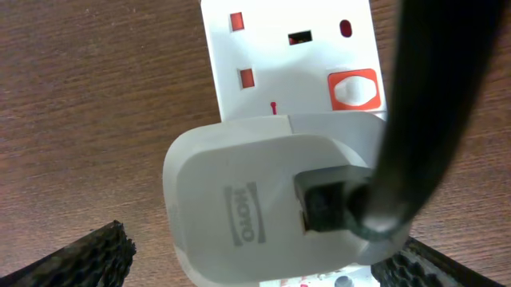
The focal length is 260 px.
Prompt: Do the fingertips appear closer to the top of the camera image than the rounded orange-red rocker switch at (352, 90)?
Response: No.

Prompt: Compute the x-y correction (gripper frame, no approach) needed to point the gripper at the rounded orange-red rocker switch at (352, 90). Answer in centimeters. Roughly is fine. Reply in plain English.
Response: In gripper coordinates, pointing the fingers straight at the rounded orange-red rocker switch at (352, 90) calls for a shift of 4 centimetres to the right and 5 centimetres up.

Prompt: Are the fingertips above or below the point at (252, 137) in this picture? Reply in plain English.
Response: In the picture, the fingertips are below the point at (252, 137).

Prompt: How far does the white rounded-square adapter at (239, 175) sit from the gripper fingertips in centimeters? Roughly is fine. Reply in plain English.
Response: Measured at the fingertips, my distance to the white rounded-square adapter at (239, 175) is 3 centimetres.

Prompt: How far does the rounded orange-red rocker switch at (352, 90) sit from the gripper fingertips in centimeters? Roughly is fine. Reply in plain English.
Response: Measured at the fingertips, my distance to the rounded orange-red rocker switch at (352, 90) is 7 centimetres.

